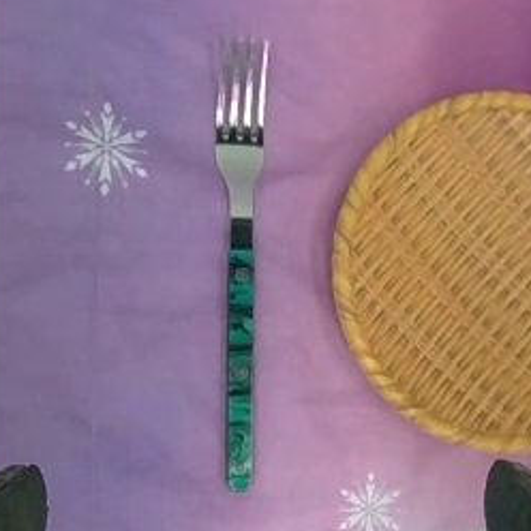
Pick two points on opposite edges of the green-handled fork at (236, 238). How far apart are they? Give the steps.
Real size: about 21.8 cm
Endpoints: (228, 484), (244, 39)
Apparent size = sqrt((244 - 228)^2 + (484 - 39)^2) = 445 px
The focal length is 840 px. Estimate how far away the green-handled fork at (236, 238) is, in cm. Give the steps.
Depth = focal length * real size / apparent size = 840 * 21.8 / 445 = 41.2 cm
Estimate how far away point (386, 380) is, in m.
0.400
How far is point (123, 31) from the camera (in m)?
0.399
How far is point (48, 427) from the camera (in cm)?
38.8
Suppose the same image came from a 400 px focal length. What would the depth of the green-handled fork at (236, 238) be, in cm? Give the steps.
Depth = focal length * real size / apparent size = 400 * 21.8 / 445 = 19.6 cm
